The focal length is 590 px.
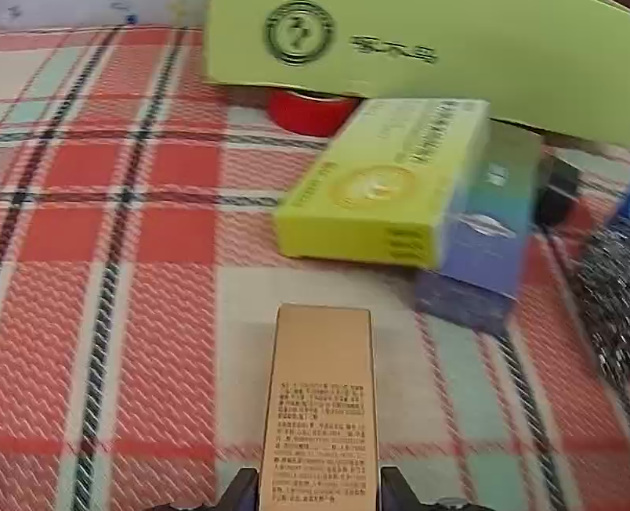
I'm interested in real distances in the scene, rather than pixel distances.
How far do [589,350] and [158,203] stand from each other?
0.20 m

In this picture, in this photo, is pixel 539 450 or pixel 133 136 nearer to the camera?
pixel 539 450

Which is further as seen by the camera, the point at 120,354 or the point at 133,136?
the point at 133,136

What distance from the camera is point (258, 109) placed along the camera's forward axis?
318 millimetres

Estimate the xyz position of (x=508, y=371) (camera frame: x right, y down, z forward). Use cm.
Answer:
(7.4, 4.3, 21.0)

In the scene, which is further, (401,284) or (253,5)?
(253,5)

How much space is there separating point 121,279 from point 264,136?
0.390 feet

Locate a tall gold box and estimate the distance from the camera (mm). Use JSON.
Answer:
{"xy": [319, 427], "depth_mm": 145}

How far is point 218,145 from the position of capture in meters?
0.28

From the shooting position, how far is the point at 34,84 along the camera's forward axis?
1.030ft

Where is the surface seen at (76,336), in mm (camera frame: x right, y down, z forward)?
(-84, 27, 193)

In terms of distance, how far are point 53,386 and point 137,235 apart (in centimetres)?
7.7

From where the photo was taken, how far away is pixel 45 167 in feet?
0.84

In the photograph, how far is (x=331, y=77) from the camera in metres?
0.30

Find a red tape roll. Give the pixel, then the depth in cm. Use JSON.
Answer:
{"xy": [313, 111], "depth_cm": 30.2}

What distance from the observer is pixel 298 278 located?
0.23 m

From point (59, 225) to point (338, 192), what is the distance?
0.12 meters

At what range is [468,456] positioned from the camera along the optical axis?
180 mm

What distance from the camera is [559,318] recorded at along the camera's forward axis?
0.779 ft
